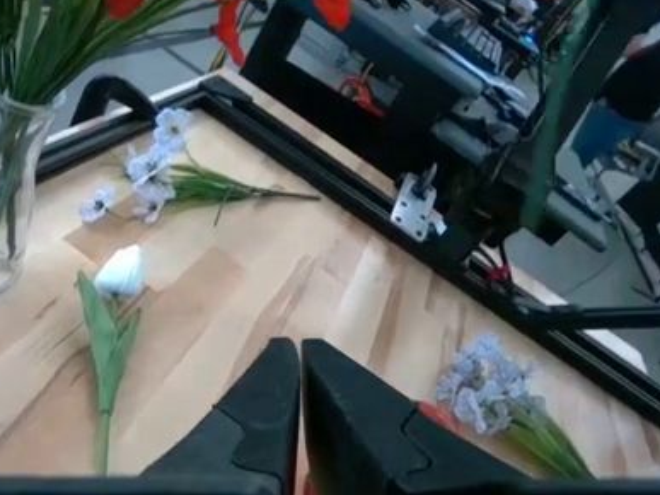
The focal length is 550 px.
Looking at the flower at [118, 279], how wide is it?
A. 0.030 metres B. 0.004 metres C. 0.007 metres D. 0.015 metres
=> A. 0.030 metres
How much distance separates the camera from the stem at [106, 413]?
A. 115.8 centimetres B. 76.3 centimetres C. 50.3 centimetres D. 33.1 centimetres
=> D. 33.1 centimetres
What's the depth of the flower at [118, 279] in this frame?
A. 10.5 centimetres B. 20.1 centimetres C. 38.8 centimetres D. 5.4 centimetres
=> C. 38.8 centimetres
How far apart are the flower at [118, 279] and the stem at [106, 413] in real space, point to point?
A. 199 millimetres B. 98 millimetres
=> B. 98 millimetres
